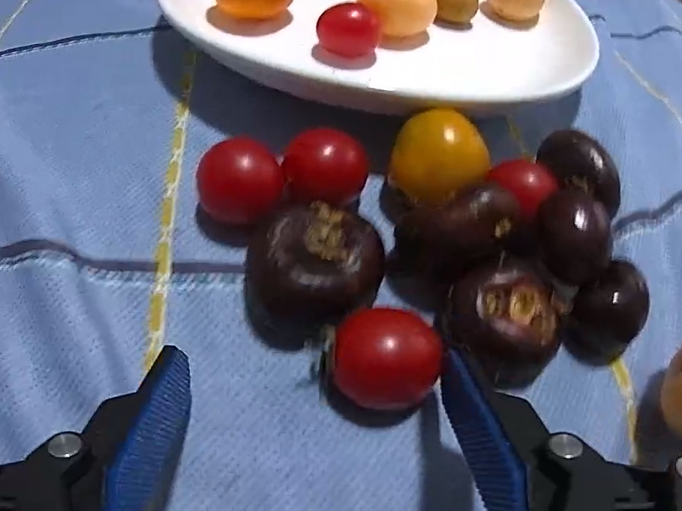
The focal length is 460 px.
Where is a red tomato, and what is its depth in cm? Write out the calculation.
Position in the image: (241, 183)
Edges: (234, 138), (246, 224)
Size in pixels = √((246 - 234)² + (224 - 138)²) = 87 px
True size ≈ 3.0 cm
Depth = focal length · true size / size in pixels = 460 · 3.0 / 87 = 15.9 cm
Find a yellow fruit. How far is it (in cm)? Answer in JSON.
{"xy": [437, 156], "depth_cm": 15.2}
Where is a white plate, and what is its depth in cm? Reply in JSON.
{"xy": [491, 68], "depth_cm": 22.5}
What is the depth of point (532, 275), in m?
0.132
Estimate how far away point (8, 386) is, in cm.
12.4
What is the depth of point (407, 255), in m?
0.139
